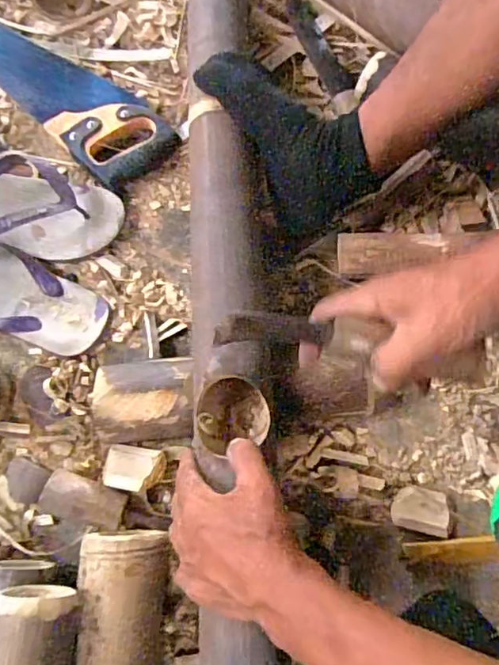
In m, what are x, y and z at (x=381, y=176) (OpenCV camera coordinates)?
(0.151, -0.178, 0.613)

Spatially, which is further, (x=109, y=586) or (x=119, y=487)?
(x=119, y=487)

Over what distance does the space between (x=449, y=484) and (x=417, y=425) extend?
0.064m

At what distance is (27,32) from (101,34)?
9.8 centimetres

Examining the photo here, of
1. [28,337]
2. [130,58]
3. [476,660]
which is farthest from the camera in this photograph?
[130,58]

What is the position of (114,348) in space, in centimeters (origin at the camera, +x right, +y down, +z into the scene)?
(-14.8, 1.6, 61.5)

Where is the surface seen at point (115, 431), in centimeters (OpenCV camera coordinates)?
(-13.3, 9.8, 56.2)

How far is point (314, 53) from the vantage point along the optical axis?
2.263ft

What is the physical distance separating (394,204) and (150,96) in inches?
13.44

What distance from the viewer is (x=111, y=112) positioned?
2.179 feet

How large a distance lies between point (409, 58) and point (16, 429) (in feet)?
1.792

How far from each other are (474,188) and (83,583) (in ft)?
1.896

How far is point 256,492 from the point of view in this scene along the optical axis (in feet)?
1.386

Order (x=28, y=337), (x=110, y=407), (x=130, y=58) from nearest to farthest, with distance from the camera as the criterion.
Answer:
(x=110, y=407) → (x=28, y=337) → (x=130, y=58)

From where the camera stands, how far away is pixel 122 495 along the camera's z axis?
554mm

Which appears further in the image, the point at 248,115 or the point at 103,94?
the point at 103,94

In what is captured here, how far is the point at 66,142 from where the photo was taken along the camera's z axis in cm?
65.5

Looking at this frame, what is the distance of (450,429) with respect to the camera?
0.579 meters

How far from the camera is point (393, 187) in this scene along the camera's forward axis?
62.0 cm

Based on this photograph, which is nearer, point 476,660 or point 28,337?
point 476,660

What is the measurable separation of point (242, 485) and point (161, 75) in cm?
53.7

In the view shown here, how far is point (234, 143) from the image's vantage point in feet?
1.936

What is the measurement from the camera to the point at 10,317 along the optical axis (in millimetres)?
616
